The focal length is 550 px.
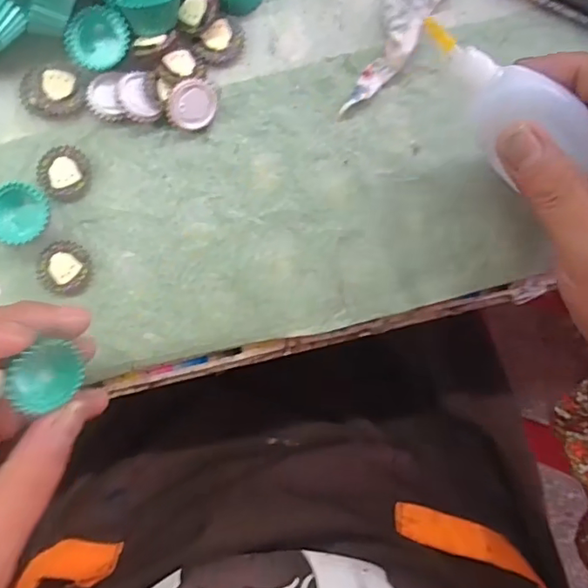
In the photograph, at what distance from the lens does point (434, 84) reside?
1.013 ft

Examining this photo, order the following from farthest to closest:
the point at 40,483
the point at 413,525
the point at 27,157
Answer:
the point at 413,525
the point at 27,157
the point at 40,483

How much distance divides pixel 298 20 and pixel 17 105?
0.163 meters

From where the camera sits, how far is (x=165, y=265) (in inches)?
11.86

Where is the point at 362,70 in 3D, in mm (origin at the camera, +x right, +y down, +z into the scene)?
(38, -124, 300)

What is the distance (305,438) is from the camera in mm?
402

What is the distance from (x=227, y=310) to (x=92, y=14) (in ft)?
0.575

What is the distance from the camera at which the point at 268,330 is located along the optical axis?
0.307m

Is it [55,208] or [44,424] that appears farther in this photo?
[55,208]

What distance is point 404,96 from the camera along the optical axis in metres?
0.308

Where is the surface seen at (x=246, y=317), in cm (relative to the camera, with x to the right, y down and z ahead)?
(-2.7, 1.3, 30.7)

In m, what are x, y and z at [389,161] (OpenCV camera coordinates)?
(0.053, -0.075, 0.308)

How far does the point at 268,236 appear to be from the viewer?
1.002ft

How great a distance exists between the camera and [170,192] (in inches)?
11.79

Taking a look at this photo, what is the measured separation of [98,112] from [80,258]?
0.080m

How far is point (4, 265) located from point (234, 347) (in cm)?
13.5

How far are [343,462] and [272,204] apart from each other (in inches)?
7.12

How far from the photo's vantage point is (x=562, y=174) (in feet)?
0.779

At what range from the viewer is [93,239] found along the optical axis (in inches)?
11.77

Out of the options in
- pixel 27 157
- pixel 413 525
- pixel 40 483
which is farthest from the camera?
pixel 413 525

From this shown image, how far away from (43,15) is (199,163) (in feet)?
0.358

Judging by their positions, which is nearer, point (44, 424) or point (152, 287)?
point (44, 424)
